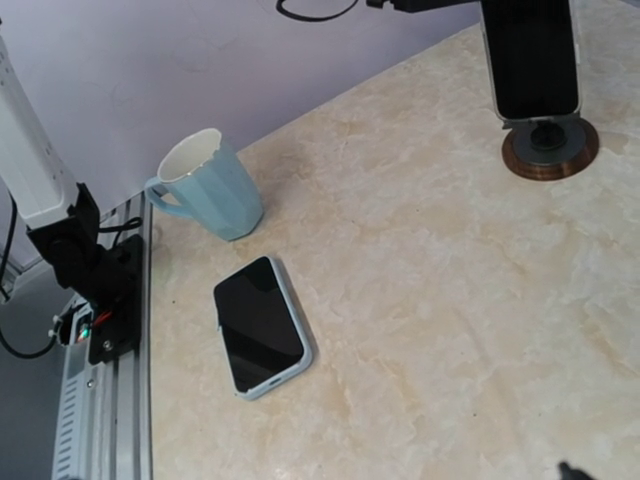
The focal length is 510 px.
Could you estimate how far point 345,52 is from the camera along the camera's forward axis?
2.346ft

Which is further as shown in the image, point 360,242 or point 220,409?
point 360,242

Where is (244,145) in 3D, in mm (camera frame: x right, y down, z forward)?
(-108, -146, 774)

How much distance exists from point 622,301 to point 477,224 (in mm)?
146

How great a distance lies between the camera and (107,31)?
0.623m

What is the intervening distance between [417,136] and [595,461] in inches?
15.34

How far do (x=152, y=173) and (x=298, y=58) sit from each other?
285 millimetres

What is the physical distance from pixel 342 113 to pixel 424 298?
338 mm

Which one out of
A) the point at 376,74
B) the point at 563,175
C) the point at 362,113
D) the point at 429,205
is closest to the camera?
the point at 563,175

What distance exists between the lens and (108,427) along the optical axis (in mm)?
474

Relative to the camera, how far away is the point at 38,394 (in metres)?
0.559

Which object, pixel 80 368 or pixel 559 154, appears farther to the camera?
pixel 80 368

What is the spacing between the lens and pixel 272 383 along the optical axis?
1.375 ft

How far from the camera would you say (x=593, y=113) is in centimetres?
46.8

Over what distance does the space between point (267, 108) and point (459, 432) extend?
0.554 metres

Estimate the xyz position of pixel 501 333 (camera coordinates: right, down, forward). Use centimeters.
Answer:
(14.0, 7.0, 36.6)

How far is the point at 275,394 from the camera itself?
420 mm

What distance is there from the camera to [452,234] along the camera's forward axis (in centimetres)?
45.0

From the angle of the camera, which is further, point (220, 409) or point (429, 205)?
point (429, 205)

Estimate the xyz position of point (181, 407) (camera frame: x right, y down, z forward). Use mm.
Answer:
(-124, 156, 454)

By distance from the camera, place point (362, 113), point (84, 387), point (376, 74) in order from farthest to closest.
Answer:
point (376, 74), point (362, 113), point (84, 387)

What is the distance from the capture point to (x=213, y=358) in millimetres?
479

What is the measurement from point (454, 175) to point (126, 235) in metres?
0.469
